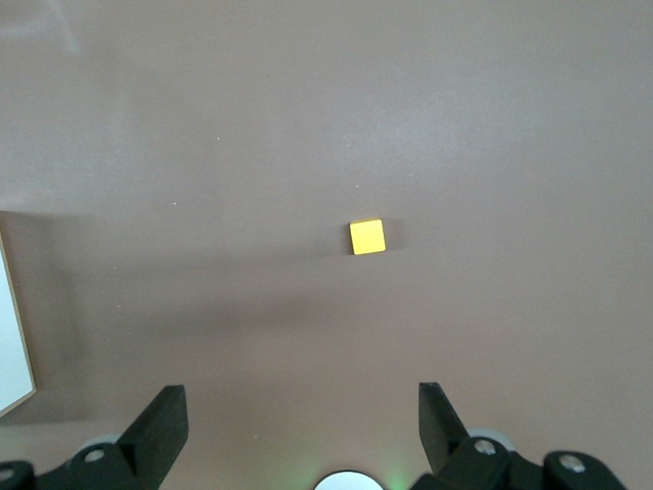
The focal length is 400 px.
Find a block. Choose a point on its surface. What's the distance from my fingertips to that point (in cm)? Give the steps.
Where the fingertips would meet: pixel (303, 390), depth ~ 16.4 cm
Block: pixel (368, 240), depth ~ 63.4 cm
Forward = object depth - fingertip depth = 63.4 - 16.4 = 47.0 cm
Right of the fingertips ~ 7.4 cm
Down from the fingertips ~ -7.0 cm
Total distance = sqrt(forward**2 + right**2 + down**2) = sqrt(47.0**2 + 7.4**2 + (-7.0)**2) = 48.1 cm
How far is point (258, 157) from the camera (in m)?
0.659
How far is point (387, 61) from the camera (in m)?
0.624
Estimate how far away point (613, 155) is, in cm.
62.6
